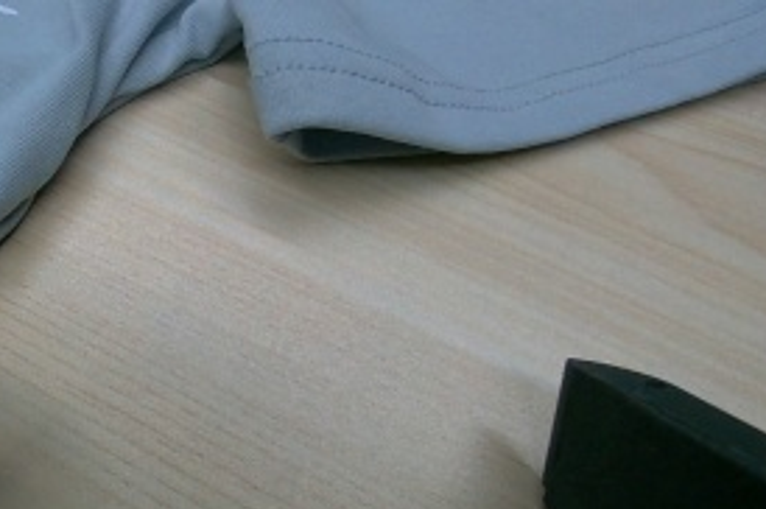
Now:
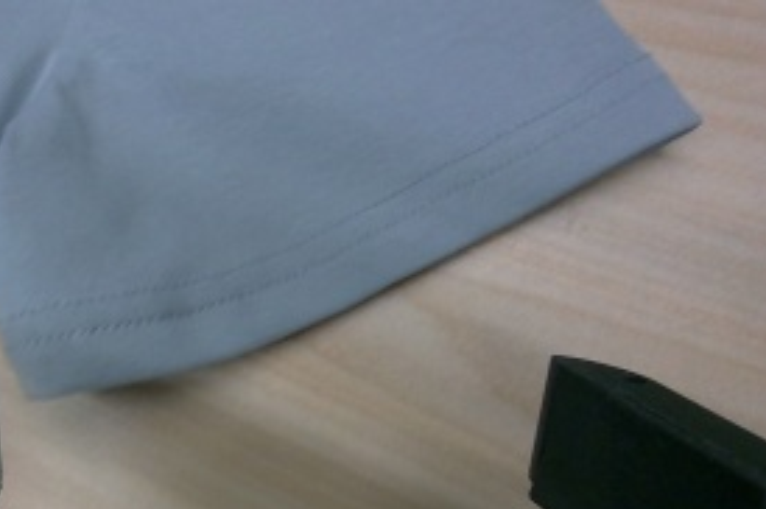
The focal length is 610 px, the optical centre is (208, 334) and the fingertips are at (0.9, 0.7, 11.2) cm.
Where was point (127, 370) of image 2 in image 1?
[382, 120]
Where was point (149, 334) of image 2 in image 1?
[402, 99]
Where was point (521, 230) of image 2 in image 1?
[707, 111]
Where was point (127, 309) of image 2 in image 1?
[383, 71]
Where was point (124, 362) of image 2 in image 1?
[380, 111]
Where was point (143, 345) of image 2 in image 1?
[398, 105]
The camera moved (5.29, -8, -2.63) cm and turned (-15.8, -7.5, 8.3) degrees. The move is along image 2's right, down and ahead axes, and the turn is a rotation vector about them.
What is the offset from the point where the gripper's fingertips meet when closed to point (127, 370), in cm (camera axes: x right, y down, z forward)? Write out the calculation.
Match in image 1: (382, 120)
Lens distortion: small
Corrected for the turn = (382, 120) rotated by (15.8, 7.5, -8.3) degrees = (455, -149)
Disparity in y = -149 − 370 = -519 px
Pixels from centre = -149 − 334 = -483 px
Depth = (focal length × move down − pixels from centre × move ahead) ÷ disparity = (610 × (-8) − (-483) × (-2.63)) ÷ (-519) = (-4880 − 1270.29) ÷ (-519) = -6150.29 ÷ (-519) = 11.9 cm
Right of the camera = (x − centre x) × depth ÷ focal length = (127 − 208) × 11.9 ÷ 610 = -1.6 cm
Down from the camera = (y − centre y) × depth ÷ focal length = (370 − 334) × 11.9 ÷ 610 = 0.7 cm
Offset = (right, down, depth) − fingertips = (-1.6, 0.7, 11.9) − (0.9, 0.7, 11.2) = (-2.5, 0.0, 0.7) cm
Is that point where the fingertips would close? maybe
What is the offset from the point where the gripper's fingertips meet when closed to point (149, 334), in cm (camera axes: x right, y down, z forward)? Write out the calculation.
Match in image 1: (402, 99)
Lens distortion: small
Corrected for the turn = (402, 99) rotated by (15.8, 7.5, -8.3) degrees = (480, -185)
Disparity in y = -185 − 334 = -519 px
Pixels from centre = -185 − 334 = -519 px
Depth = (focal length × move down − pixels from centre × move ahead) ÷ disparity = (610 × (-8) − (-519) × (-2.63)) ÷ (-519) = (-4880 − 1364.97) ÷ (-519) = -6244.97 ÷ (-519) = 12.0 cm
Right of the camera = (x − centre x) × depth ÷ focal length = (149 − 208) × 12.0 ÷ 610 = -1.2 cm
Down from the camera = (y − centre y) × depth ÷ focal length = (334 − 334) × 12.0 ÷ 610 = 0.0 cm
Offset = (right, down, depth) − fingertips = (-1.2, 0.0, 12.0) − (0.9, 0.7, 11.2) = (-2.1, -0.7, 0.8) cm
Is that point where the fingertips would close? maybe
